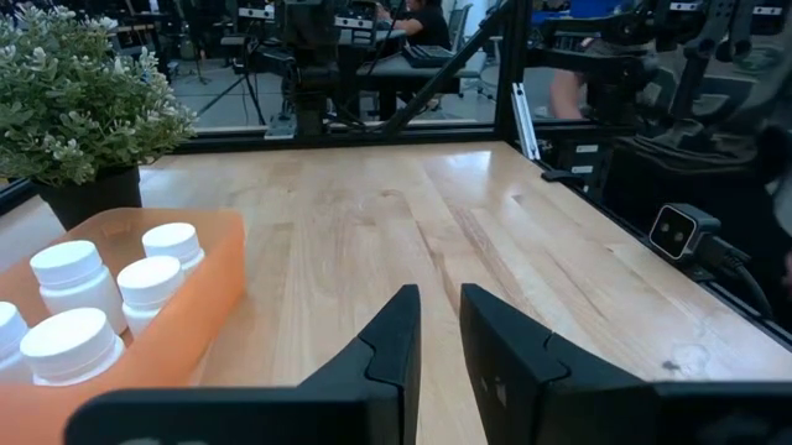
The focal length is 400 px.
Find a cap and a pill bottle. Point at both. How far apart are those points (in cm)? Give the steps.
Cap: pixel (67, 261), depth ≈ 26.3 cm
Pill bottle: pixel (152, 277), depth ≈ 25.1 cm
Offset in the image plane ≈ 6.5 cm
Depth offset = 26.3 - 25.1 = 1.2 cm
Total distance = sqrt(offset in the image plane^2 + depth offset^2) = sqrt(6.5^2 + 1.2^2) = 6.6 cm
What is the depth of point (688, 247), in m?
0.374
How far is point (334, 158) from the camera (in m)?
0.668
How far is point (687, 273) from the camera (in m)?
0.378
